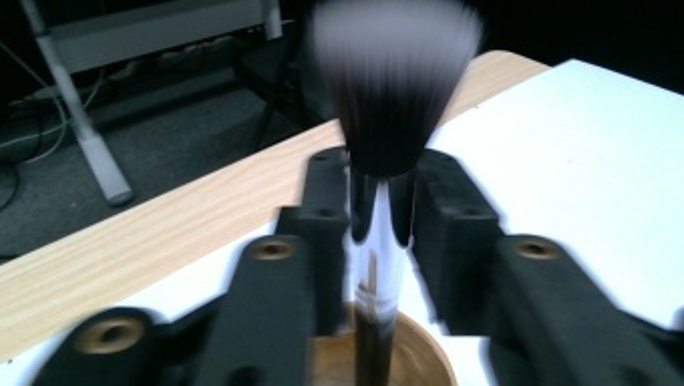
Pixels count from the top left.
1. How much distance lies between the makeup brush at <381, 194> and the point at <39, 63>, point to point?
175.9 cm
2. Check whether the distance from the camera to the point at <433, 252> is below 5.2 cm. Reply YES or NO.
NO
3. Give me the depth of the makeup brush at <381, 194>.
9.4 cm
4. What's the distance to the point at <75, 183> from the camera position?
135.8 cm
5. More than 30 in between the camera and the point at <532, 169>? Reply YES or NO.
NO
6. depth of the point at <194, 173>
138.8 cm
